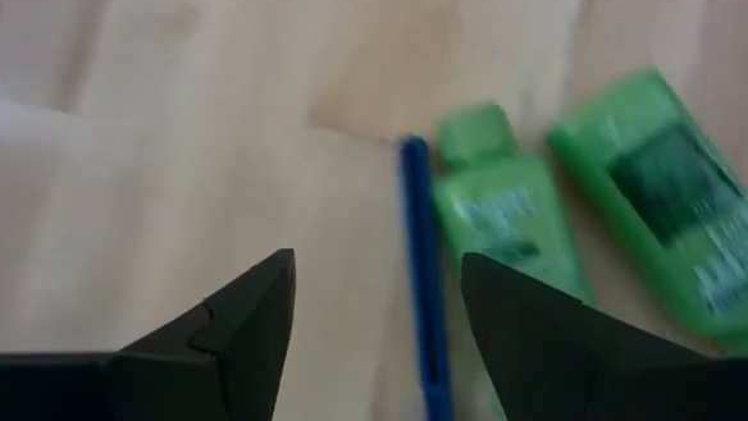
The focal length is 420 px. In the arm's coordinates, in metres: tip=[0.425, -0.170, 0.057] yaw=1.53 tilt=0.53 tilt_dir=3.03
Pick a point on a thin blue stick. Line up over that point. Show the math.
Thin blue stick: pixel (422, 282)
Where the gripper would land: (367, 268)
Error right in the image ≈ 0.019 m
Error up in the image ≈ -0.004 m
Image right, in the arm's axes = (cos(yaw), sin(yaw)) = (cos(1.53), sin(1.53)) = (0.041, 0.999)
Image up, in the arm's axes = (-sin(yaw), cos(yaw)) = (-0.999, 0.041)
Move = error right × image right + error up × image up = 0.019 × (0.041, 0.999) + (-0.004) × (-0.999, 0.041) = (0.005, 0.019) m
Goal = tip + move = (0.425, -0.170) + (0.005, 0.019) = (0.430, -0.151) m
Distance to move = √(0.005² + 0.019²) = 0.01965 m
Already lined up (within 0.02 m)? 0.01965 < 0.02, so yes
